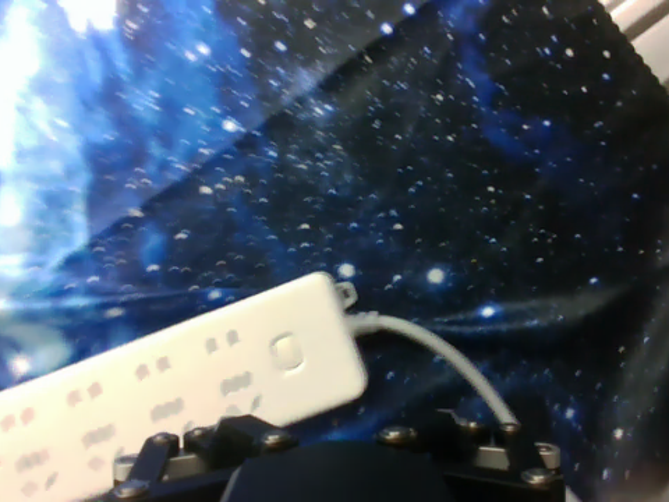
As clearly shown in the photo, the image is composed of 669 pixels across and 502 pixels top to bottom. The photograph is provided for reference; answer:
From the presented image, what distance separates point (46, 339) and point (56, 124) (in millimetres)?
132

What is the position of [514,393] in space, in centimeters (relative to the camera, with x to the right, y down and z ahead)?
(10.6, 8.4, 37.0)

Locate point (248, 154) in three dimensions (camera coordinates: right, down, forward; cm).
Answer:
(-5.3, -5.9, 38.6)

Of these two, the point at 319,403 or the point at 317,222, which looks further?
the point at 317,222

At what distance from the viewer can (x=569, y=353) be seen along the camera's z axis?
0.368 m

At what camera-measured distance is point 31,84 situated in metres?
0.397

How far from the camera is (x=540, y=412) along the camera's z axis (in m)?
0.369

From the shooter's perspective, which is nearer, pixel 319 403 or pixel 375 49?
pixel 319 403

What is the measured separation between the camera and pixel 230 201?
38.7 centimetres

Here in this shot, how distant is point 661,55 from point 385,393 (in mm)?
259

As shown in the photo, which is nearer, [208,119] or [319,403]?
[319,403]

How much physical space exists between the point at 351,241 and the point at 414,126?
0.080 meters

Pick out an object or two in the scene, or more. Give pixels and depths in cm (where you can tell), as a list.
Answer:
- cord (446, 350)
- strip (162, 391): 35.9 cm

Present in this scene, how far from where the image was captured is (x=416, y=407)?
0.375 meters

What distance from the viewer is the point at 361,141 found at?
0.381 metres

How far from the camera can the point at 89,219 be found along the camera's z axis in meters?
0.393

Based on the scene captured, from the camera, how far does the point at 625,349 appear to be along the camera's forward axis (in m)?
0.365

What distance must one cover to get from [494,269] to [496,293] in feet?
0.046
